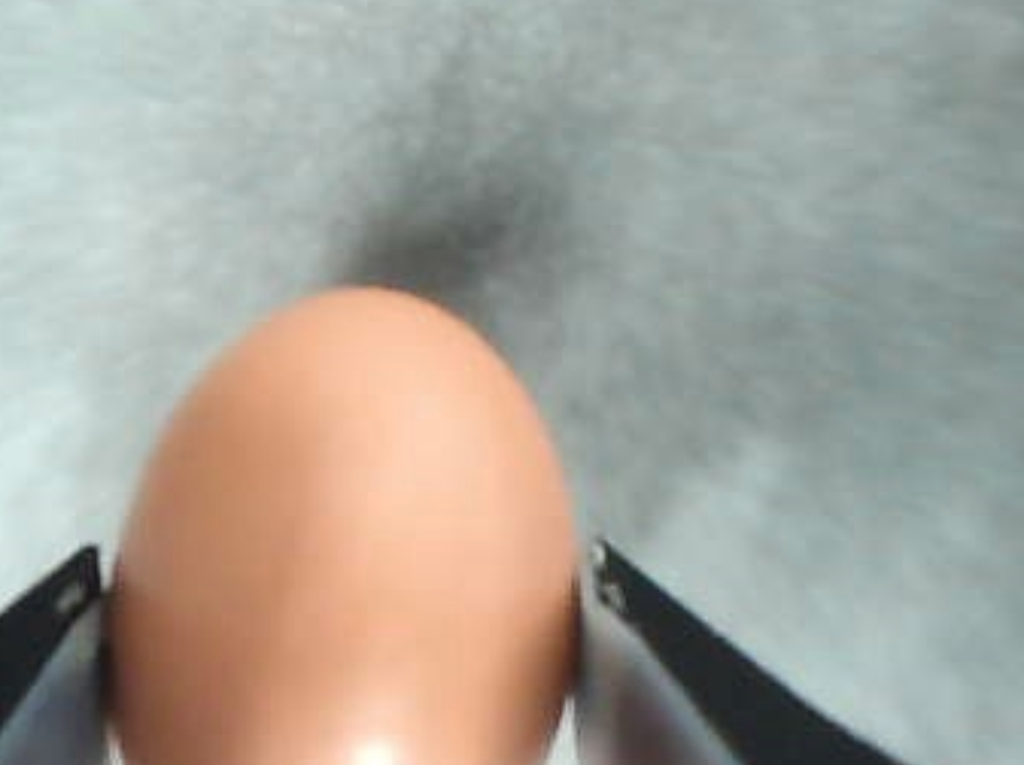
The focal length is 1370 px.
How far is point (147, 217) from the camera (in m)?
0.166
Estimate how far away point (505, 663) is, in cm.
11.0
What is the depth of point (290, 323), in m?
0.123
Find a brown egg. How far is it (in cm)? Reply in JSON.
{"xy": [341, 602], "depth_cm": 10.5}
